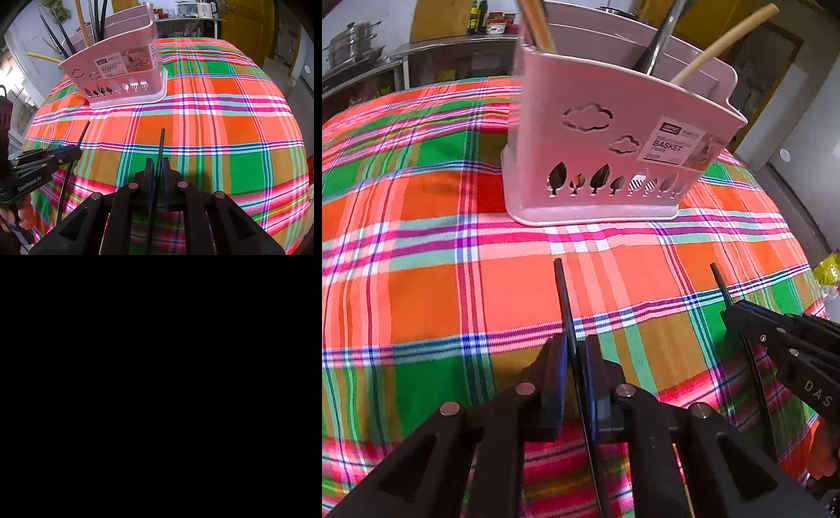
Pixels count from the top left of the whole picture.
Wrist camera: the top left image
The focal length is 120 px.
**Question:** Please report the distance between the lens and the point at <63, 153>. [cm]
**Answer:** Approx. 13 cm.

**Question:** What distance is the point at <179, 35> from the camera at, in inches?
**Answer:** Approx. 43 in.

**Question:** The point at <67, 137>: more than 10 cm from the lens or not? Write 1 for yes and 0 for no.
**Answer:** 1

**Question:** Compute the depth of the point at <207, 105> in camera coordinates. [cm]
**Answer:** Approx. 15 cm.

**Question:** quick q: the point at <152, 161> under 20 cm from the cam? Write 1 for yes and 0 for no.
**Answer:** 1

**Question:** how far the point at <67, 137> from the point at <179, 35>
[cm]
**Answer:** Approx. 154 cm.

